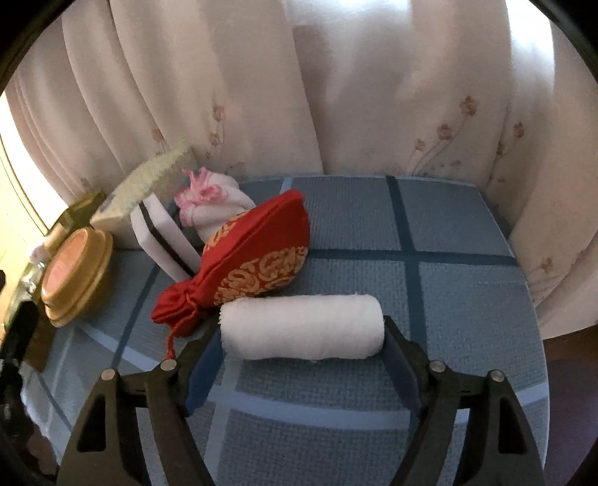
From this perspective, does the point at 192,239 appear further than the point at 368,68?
Yes

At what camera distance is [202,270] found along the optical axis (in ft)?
0.361

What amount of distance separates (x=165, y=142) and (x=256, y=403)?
0.294 m

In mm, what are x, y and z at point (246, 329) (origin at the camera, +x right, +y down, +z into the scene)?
(-25, 32, 97)

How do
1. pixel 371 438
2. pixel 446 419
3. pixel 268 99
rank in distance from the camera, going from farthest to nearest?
pixel 268 99
pixel 371 438
pixel 446 419

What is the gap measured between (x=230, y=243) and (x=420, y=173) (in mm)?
203

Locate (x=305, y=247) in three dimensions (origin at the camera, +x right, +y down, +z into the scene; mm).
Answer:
(1, -5, 121)

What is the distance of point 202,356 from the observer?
7.8cm

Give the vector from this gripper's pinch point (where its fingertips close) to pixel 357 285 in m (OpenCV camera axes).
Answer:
(0.033, -0.019, 0.012)

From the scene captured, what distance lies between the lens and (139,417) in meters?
0.093

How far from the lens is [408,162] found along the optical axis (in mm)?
201

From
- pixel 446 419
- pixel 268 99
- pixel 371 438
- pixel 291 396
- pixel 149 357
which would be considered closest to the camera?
pixel 446 419

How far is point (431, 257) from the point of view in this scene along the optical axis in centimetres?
14.4

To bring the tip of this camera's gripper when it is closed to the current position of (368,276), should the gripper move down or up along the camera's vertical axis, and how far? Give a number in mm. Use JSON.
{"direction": "up", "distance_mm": 24}

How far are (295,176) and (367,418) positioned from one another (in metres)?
0.221

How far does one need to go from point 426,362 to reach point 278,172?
8.79 inches

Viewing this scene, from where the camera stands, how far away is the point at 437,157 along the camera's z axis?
0.182m

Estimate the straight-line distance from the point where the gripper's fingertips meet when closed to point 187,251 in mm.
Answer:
93

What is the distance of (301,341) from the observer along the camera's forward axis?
96mm

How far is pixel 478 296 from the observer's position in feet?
0.387

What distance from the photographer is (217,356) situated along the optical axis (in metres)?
0.092

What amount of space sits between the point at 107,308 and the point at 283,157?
232 mm

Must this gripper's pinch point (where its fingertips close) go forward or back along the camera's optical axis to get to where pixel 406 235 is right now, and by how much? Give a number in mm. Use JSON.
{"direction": "forward", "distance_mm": 32}

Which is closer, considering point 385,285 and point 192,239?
point 385,285

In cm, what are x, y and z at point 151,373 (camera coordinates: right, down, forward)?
(-5.4, 4.2, 6.2)

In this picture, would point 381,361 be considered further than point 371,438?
Yes

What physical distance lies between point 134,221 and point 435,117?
0.259 m
